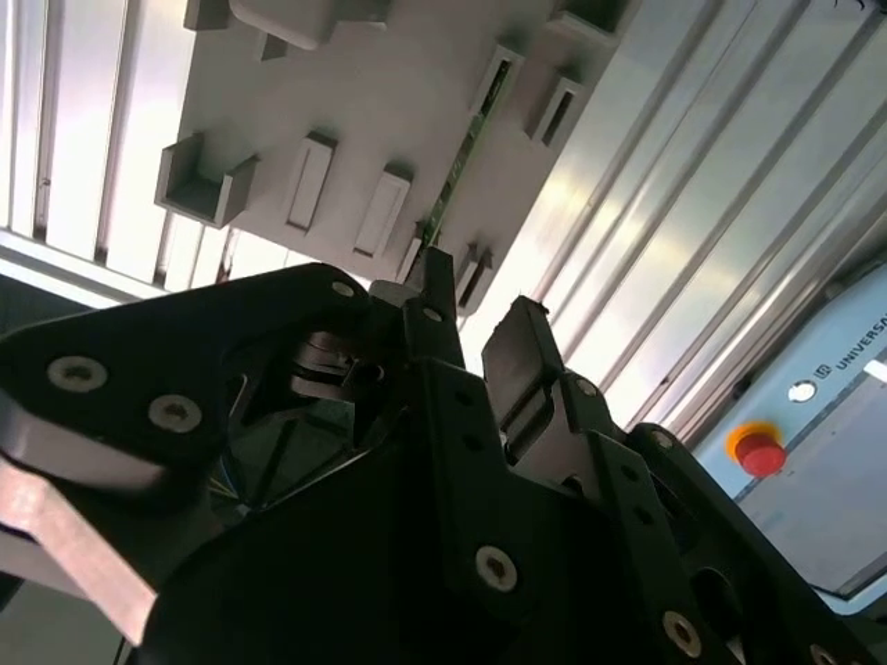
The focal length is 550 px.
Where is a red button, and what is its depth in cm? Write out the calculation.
Location: (762, 456)
Endpoints: (743, 438), (776, 471)
Size in pixels = √((776 - 743)² + (471 - 438)²) = 47 px
Physical size ≈ 3.0 cm
Depth = focal length × physical size / size in pixels = 550 × 3.0 / 47 = 35.1 cm
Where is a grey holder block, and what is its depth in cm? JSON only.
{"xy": [189, 194], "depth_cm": 31.0}
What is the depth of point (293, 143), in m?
0.315
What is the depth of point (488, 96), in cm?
28.2
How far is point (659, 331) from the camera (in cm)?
38.0
